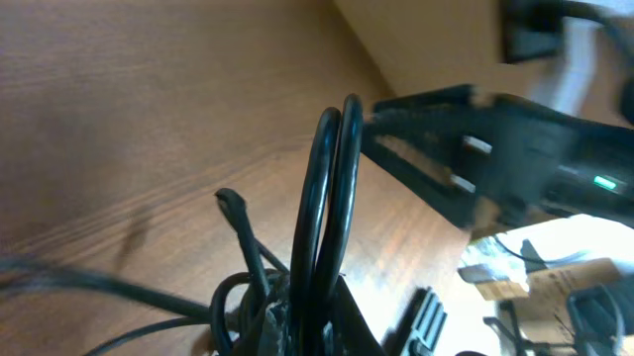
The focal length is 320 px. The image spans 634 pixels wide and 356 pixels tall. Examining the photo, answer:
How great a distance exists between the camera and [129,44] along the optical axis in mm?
396

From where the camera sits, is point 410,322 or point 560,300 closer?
point 410,322

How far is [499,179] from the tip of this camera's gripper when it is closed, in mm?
114

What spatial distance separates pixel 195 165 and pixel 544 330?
259.6 cm

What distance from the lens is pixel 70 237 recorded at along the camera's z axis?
281mm

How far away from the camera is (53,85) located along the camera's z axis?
0.32m

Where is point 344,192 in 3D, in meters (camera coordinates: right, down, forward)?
(0.008, 0.004, 0.096)

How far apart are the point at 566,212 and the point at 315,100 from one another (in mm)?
459

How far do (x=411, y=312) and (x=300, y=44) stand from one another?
1.759ft

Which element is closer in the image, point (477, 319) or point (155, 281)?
point (155, 281)

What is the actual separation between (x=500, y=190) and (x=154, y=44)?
441 millimetres

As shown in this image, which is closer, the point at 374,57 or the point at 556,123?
the point at 556,123

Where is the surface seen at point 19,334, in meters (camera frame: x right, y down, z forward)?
(-0.223, 0.117, 0.239)

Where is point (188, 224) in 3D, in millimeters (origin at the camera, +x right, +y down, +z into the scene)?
(-142, 51, 353)

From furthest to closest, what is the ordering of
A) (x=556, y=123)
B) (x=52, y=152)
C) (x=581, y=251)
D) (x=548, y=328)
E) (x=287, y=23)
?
(x=548, y=328) → (x=581, y=251) → (x=287, y=23) → (x=52, y=152) → (x=556, y=123)

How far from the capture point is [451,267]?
0.66 metres

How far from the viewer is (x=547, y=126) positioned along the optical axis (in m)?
0.15

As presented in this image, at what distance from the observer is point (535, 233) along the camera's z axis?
6.926ft

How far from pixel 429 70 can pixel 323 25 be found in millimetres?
271

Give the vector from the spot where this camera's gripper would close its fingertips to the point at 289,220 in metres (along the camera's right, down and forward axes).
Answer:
(-0.037, 0.023, 0.349)

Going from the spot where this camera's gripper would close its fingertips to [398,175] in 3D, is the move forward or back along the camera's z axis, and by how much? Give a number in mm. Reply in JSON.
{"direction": "forward", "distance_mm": 86}

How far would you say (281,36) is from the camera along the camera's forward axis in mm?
608

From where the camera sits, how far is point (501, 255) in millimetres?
1978

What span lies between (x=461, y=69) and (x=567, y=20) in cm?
61.7

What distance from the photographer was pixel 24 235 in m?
0.26

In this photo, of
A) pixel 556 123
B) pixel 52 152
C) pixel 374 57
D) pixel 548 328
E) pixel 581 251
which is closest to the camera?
pixel 556 123

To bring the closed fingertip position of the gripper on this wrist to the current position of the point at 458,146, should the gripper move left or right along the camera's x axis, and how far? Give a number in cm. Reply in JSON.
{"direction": "right", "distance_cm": 7.3}
